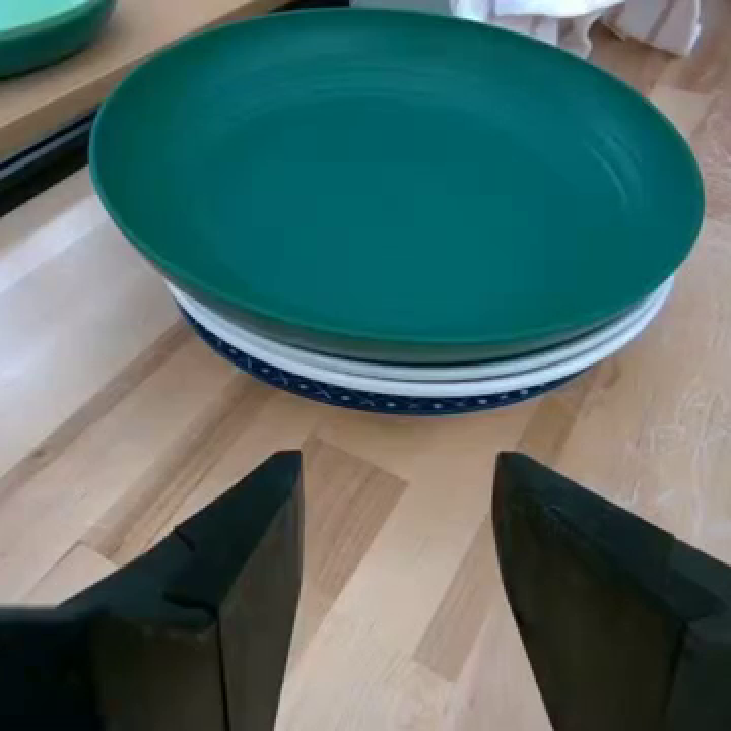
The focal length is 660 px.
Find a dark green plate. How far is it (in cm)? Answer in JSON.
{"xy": [390, 179], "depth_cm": 33.1}
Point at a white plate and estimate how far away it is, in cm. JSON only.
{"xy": [260, 348], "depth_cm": 23.3}
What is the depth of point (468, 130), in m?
0.348
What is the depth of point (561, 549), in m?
0.079
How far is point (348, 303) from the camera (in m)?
0.277
